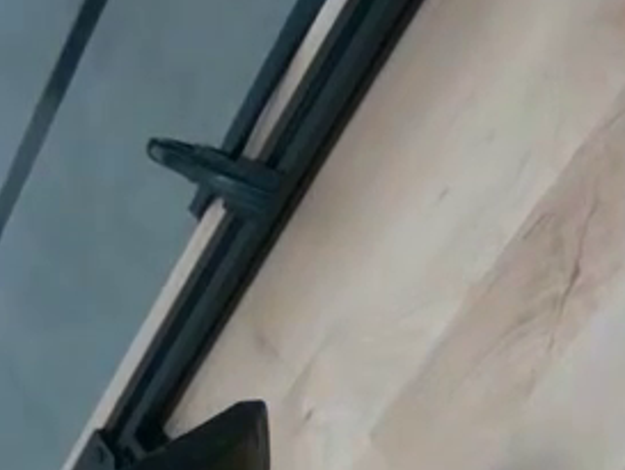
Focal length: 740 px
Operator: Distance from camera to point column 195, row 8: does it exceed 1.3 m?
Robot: yes
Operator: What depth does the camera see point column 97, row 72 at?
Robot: The depth is 1.85 m.
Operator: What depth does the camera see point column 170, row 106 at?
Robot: 1.69 m, roughly.
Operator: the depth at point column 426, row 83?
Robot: The camera is 0.31 m from point column 426, row 83.
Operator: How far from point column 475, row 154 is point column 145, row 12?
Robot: ~1.58 m
